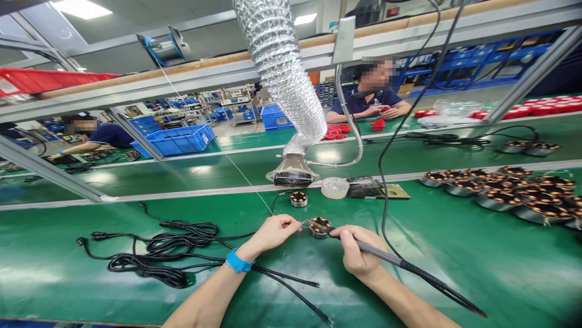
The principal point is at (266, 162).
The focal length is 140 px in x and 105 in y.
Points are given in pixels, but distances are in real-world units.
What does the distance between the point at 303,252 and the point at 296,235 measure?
5.4cm

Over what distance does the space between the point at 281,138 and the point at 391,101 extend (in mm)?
992

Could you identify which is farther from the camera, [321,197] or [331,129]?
[331,129]

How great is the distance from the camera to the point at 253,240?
298mm

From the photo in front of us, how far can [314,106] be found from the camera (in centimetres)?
31.3

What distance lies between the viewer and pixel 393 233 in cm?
33.6

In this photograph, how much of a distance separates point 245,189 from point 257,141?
23.06 inches

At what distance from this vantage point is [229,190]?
616mm

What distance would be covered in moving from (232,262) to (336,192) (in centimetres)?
37.7

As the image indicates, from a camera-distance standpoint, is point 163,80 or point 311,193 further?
point 311,193

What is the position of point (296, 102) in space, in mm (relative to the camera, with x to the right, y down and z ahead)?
(61, -164, 291)

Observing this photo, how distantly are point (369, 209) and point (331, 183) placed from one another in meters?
0.149

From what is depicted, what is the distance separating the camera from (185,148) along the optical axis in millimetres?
1088

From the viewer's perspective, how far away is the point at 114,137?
1.303 m

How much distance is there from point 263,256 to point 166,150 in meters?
1.108

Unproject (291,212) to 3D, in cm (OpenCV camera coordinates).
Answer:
(7.8, 20.6, 45.6)

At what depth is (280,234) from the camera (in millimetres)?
306

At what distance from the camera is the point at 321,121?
374 millimetres

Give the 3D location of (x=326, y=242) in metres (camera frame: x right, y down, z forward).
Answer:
(0.149, 0.263, 0.357)

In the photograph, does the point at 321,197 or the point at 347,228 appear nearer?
the point at 347,228

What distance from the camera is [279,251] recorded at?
1.173 feet

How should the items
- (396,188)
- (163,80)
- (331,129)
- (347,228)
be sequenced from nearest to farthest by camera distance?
(347,228)
(163,80)
(396,188)
(331,129)

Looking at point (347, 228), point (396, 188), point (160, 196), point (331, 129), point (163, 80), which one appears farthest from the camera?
point (331, 129)
